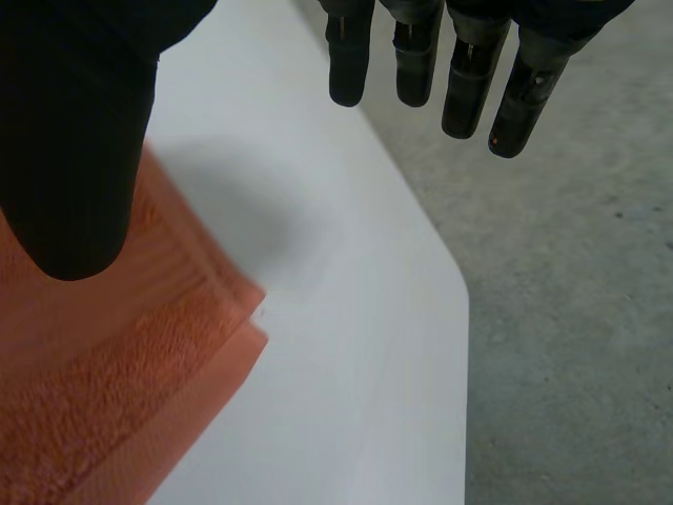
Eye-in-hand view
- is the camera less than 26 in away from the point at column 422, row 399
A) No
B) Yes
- B
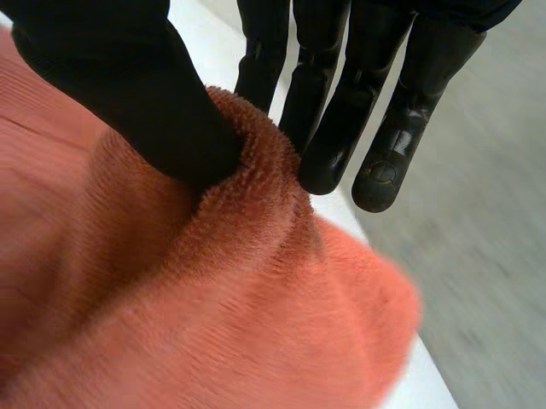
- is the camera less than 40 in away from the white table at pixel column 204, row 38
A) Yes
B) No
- A
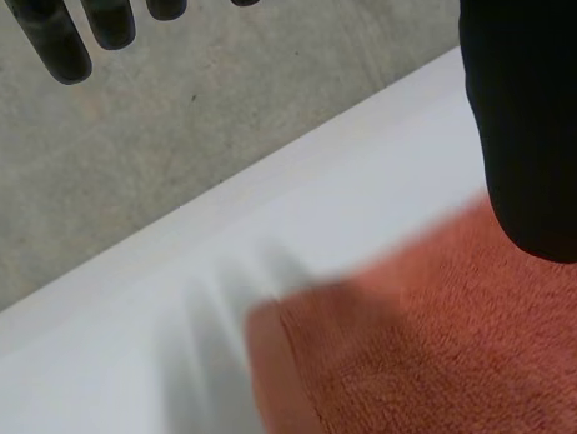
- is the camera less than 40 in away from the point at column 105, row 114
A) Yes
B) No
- A
